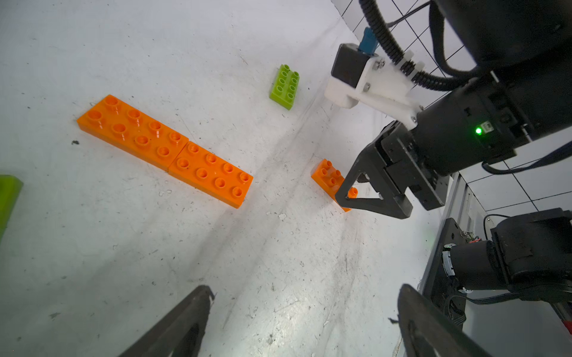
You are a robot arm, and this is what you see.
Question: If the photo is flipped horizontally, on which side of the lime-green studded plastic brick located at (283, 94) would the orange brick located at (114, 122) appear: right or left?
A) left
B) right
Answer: B

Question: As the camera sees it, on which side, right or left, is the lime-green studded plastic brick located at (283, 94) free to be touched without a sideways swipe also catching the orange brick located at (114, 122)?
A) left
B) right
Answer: B

